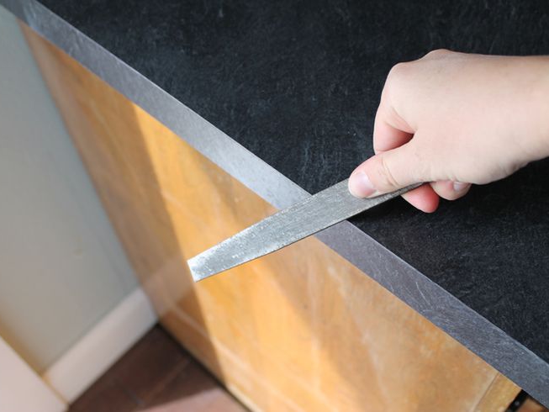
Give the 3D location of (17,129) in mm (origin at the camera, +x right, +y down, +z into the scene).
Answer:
(-346, -103, 865)

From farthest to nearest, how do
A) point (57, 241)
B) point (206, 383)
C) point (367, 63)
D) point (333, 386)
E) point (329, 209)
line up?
1. point (206, 383)
2. point (57, 241)
3. point (333, 386)
4. point (367, 63)
5. point (329, 209)

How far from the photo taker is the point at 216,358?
45.5 inches

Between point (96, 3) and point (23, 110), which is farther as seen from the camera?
point (23, 110)

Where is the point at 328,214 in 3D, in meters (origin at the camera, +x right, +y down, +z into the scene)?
(0.04, 0.01, 0.47)

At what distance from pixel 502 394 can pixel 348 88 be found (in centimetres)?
28

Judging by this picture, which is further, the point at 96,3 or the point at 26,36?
the point at 26,36

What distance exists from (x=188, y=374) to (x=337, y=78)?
2.91ft

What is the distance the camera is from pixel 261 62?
57cm

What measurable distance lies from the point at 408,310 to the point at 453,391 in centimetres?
10

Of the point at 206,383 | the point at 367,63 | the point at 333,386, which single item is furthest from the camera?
the point at 206,383

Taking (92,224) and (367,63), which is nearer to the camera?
(367,63)

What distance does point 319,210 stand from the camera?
18.4 inches

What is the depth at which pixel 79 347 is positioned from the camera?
120cm

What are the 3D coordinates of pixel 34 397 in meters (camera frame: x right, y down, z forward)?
(-0.42, 0.33, 1.12)

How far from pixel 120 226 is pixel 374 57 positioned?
0.61 meters

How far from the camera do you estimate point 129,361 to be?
1305mm

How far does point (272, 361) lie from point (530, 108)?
2.02 feet

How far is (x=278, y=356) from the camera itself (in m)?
0.87

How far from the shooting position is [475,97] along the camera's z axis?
398 mm

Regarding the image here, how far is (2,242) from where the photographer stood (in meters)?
0.94

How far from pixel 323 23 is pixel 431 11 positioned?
105mm

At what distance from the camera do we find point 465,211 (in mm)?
472
